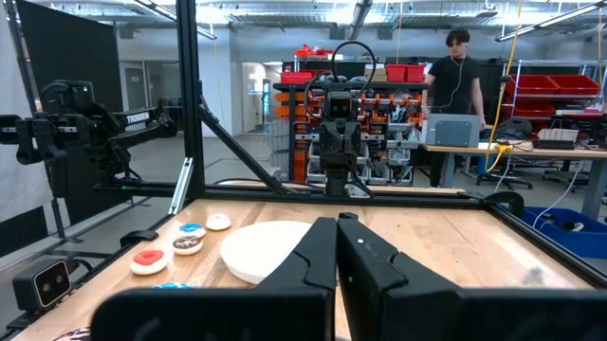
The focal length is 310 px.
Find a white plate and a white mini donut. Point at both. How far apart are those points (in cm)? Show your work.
White plate: at (260, 244), depth ≈ 52.3 cm
White mini donut: at (218, 222), depth ≈ 62.2 cm
Difference in the image plane ≈ 10.2 cm
Depth difference = 62.2 - 52.3 = 9.9 cm
Total distance = sqrt(difference in the image plane^2 + depth difference^2) = sqrt(10.2^2 + 9.9^2) = 14.2 cm
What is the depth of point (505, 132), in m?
3.343
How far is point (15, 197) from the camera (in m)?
1.992
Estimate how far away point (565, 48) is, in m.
4.405
